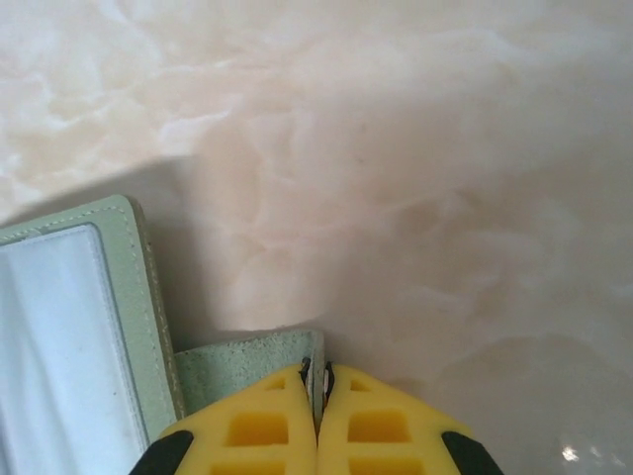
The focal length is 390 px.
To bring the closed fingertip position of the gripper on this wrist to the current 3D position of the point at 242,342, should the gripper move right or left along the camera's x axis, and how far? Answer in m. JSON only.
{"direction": "left", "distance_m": 0.019}

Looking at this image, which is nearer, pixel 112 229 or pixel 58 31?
pixel 112 229

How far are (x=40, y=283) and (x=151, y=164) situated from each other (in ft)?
0.139

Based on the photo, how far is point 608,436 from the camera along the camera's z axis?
0.078 metres

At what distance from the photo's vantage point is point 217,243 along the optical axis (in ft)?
0.330

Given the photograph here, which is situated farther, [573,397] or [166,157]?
[166,157]

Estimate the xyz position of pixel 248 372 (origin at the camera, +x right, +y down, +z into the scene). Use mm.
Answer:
(-17, 33, 99)

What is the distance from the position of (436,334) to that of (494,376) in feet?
0.048

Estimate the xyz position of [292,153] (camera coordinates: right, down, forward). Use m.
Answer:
(-0.006, -0.021, 0.093)

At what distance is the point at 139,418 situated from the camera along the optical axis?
0.311 feet

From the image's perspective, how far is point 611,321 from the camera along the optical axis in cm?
7.6

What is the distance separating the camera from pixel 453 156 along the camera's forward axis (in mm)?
82

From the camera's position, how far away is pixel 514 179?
7.9cm

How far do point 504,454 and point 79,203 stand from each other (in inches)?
5.04

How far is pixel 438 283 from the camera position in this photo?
85 mm

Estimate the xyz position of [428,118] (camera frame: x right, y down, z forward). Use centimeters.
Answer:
(2.4, -2.7, 8.3)

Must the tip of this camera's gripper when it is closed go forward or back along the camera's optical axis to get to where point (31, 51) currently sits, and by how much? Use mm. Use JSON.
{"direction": "forward", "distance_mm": 21}

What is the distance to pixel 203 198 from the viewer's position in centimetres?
10.1

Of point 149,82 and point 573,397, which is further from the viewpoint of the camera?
point 149,82

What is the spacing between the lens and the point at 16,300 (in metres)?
0.104

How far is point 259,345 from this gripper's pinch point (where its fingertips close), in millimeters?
18

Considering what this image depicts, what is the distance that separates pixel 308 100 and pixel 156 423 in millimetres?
85

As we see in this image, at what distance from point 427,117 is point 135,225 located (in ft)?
0.227

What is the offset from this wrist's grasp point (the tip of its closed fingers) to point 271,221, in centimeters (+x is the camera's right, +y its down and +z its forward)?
(-1.2, -4.0, 0.2)

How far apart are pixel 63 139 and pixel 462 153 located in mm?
110
